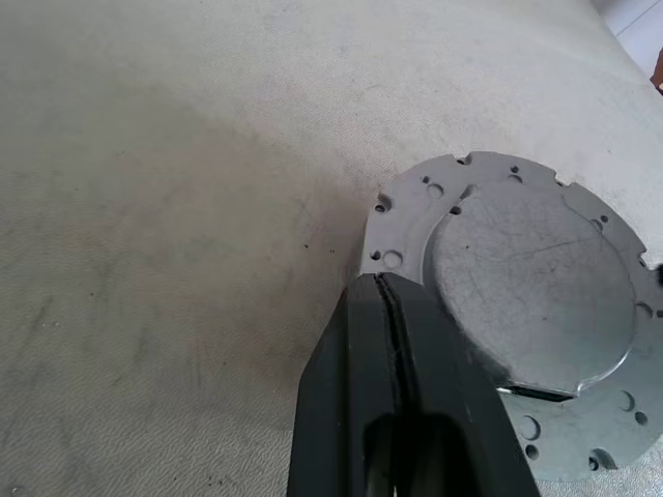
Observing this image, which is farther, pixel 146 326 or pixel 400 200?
pixel 400 200

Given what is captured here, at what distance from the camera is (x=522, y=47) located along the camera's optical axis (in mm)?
310

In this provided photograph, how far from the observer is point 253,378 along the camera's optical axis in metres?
0.105

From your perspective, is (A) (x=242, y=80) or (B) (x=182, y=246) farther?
(A) (x=242, y=80)

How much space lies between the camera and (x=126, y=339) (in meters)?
0.095

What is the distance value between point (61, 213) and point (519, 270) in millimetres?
117

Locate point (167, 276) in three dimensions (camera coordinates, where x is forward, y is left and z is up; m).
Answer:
(0.106, 0.043, -0.007)

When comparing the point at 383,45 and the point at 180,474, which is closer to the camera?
the point at 180,474

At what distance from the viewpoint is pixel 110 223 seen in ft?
0.345

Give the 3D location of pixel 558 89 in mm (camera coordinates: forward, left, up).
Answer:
(305, -172, 122)

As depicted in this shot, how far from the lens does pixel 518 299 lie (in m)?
0.102

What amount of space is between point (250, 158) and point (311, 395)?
0.094 meters

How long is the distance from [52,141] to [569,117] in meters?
0.312

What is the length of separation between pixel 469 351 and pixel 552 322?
0.047m

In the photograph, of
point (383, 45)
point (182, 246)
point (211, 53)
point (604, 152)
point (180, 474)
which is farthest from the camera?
point (604, 152)

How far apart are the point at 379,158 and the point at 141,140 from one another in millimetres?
89

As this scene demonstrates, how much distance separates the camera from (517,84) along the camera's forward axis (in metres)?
0.274

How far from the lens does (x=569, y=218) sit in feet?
0.387

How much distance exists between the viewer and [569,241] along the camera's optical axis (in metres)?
0.114

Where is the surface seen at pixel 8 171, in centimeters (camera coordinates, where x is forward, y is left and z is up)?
(9.9, 7.9, 1.9)

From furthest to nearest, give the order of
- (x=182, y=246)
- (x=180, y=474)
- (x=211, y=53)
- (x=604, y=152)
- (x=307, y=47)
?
(x=604, y=152) > (x=307, y=47) > (x=211, y=53) > (x=182, y=246) > (x=180, y=474)

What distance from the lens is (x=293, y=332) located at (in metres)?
0.115
